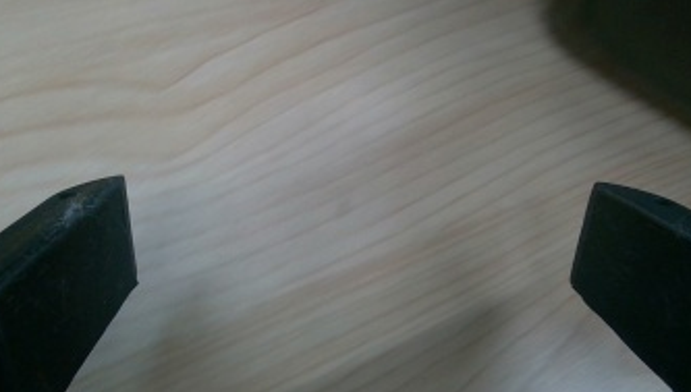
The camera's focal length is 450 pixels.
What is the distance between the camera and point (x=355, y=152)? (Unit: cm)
Roughly 13.1 centimeters
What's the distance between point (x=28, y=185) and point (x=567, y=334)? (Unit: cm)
Roughly 14.6 centimeters
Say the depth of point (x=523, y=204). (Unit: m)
Roughly 0.130 meters
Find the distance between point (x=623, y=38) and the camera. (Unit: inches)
Roughly 6.3 inches
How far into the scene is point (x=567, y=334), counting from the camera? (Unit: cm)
Roughly 11.6 centimeters
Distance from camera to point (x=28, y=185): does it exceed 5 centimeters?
Yep
